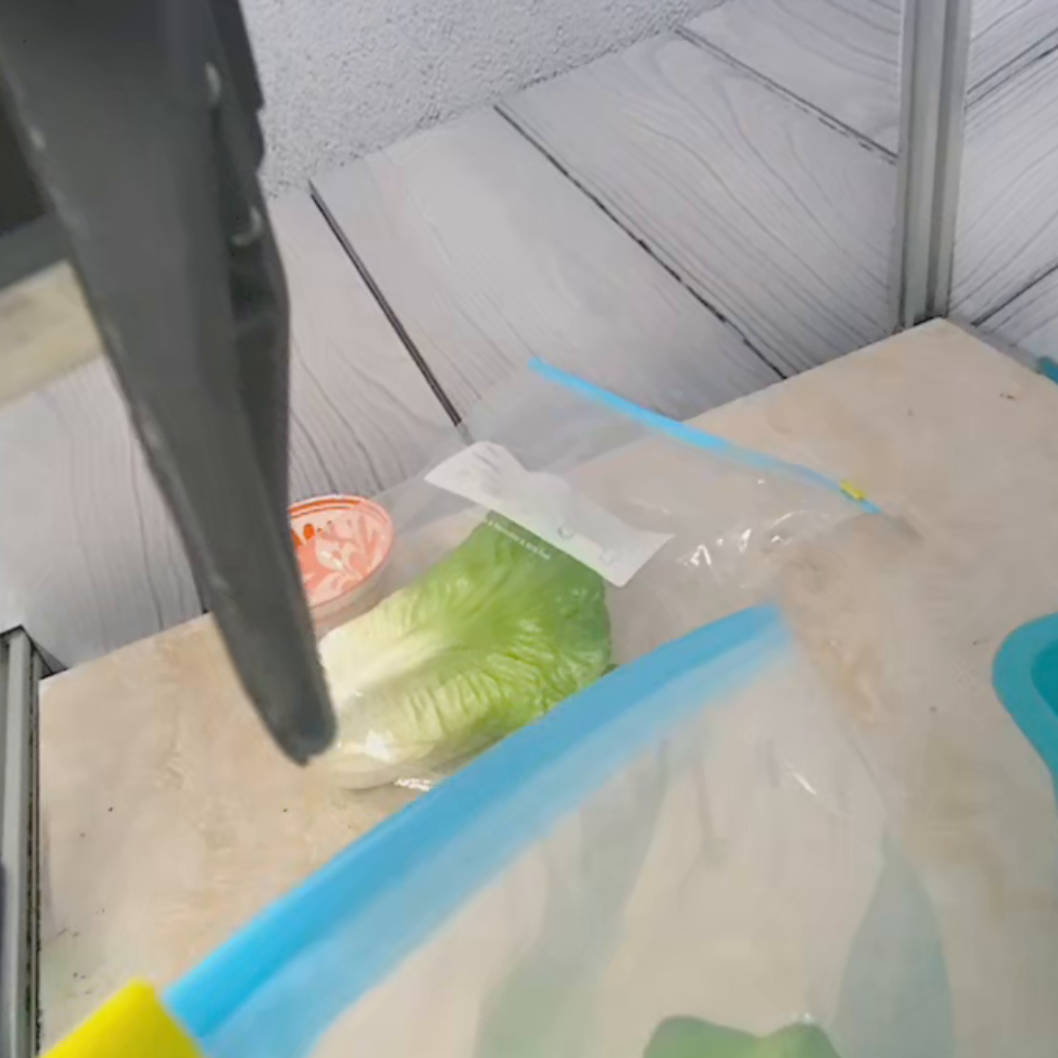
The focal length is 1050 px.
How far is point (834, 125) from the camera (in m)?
0.69
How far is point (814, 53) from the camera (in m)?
0.67
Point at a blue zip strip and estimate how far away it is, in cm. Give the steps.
Position in the image: (541, 365)
Endpoints: (526, 366), (881, 508)
Size in the image = sqrt((881 - 526)**2 + (508 - 366)**2) = 382 px
True size ~ 24.2 cm
Distance = focal length * true size / size in the image = 1050 * 24.2 / 382 = 66.5 cm
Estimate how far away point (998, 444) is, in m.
0.63
